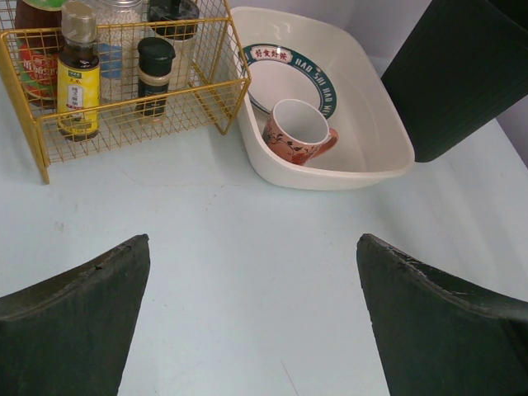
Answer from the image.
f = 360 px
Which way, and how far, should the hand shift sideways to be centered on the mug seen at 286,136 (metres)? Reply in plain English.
With respect to the gripper tips, the lateral displacement of the mug seen at 286,136 is 0.040 metres to the right.

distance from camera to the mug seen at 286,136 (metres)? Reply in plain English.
Looking through the camera, the mug seen at 286,136 is about 0.442 metres away.

